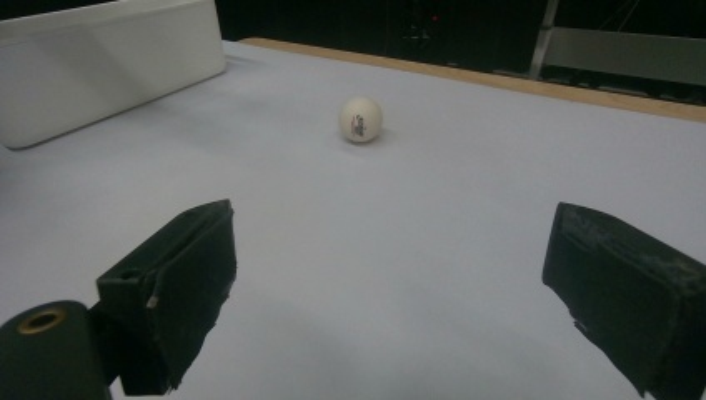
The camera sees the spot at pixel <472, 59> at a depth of 184.3 centimeters.
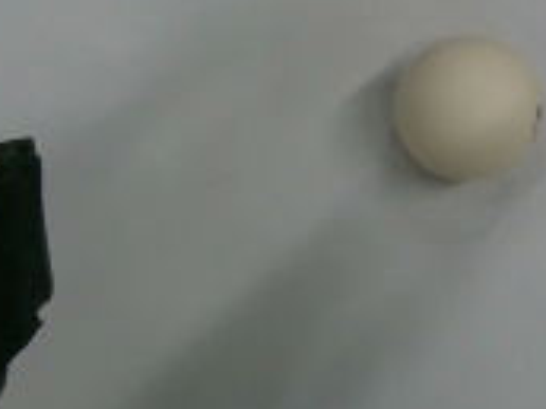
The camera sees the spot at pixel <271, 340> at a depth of 19.1 centimeters.
